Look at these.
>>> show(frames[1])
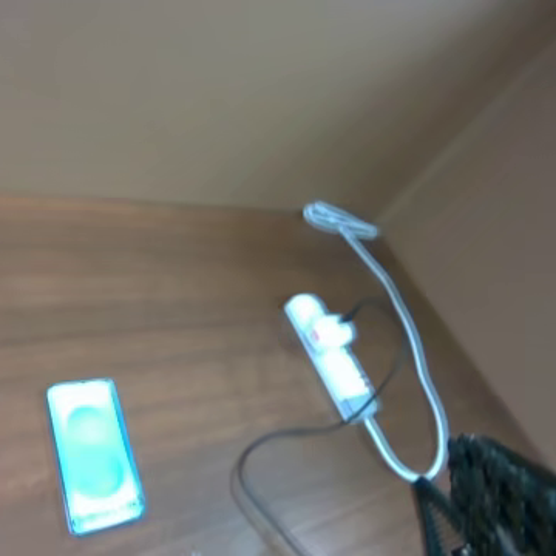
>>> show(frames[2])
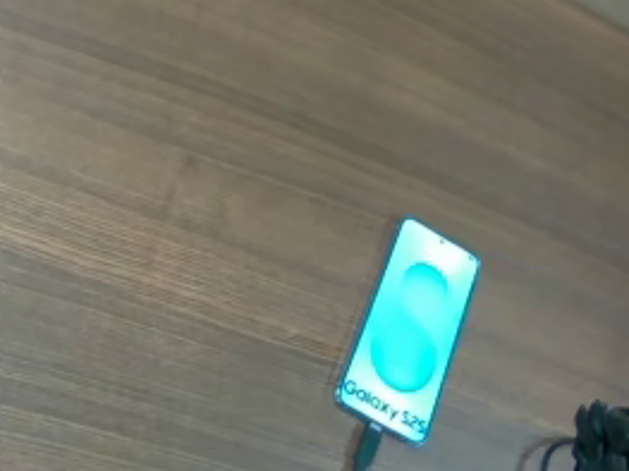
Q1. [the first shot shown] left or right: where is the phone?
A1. left

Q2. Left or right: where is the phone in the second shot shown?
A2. right

